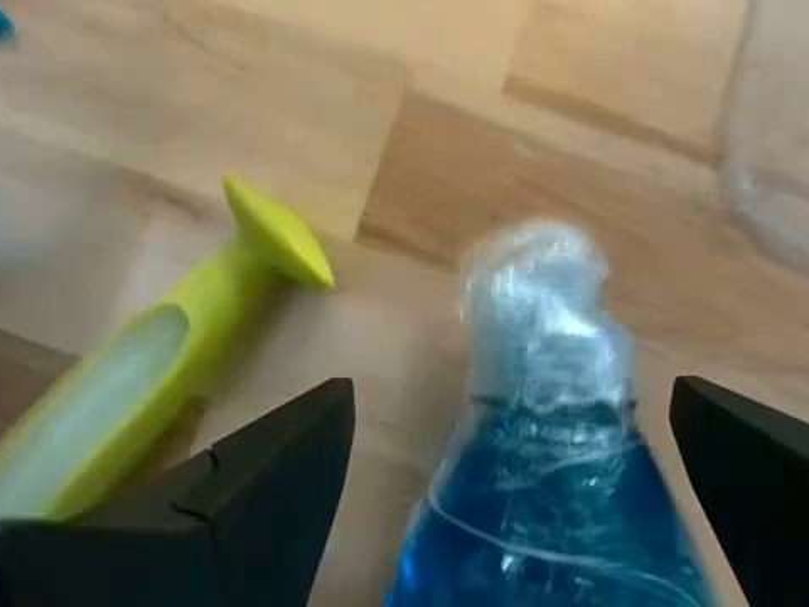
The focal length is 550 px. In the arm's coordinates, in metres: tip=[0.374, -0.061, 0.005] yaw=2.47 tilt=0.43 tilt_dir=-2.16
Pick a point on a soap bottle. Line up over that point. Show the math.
Soap bottle: pixel (545, 456)
Spot straight below the gripper: (522, 392)
Offset right in the picture ~ 0.005 m
Offset up in the picture ~ -0.013 m
Picture right, in the arm's axes = (cos(yaw), sin(yaw)) = (cos(2.47), sin(2.47)) = (-0.783, 0.622)
Picture up, in the arm's axes = (-sin(yaw), cos(yaw)) = (-0.622, -0.783)
Move = offset right * picture right + offset up * picture up = 0.005 * (-0.783, 0.622) + (-0.013) * (-0.622, -0.783) = (0.004, 0.013) m
Target = tip + move = (0.374, -0.061) + (0.004, 0.013) = (0.378, -0.048) m
Distance to move = sqrt(0.004**2 + 0.013**2) = 0.014 m
Lined up already (within 0.02 m)? 0.014 < 0.02, so yes
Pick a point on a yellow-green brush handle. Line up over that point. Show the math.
Yellow-green brush handle: pixel (140, 405)
Spot straight below the gripper: (522, 392)
Offset right in the picture ~ -0.076 m
Offset up in the picture ~ -0.003 m
Picture right, in the arm's axes = (cos(yaw), sin(yaw)) = (cos(2.47), sin(2.47)) = (-0.783, 0.622)
Picture up, in the arm's axes = (-sin(yaw), cos(yaw)) = (-0.622, -0.783)
Move = offset right * picture right + offset up * picture up = -0.076 * (-0.783, 0.622) + (-0.003) * (-0.622, -0.783) = (0.061, -0.045) m
Target = tip + move = (0.374, -0.061) + (0.061, -0.045) = (0.435, -0.106) m
Distance to move = sqrt(0.061**2 + (-0.045)**2) = 0.076 m
Lined up already (within 0.02 m)? 0.076 >= 0.02, so no
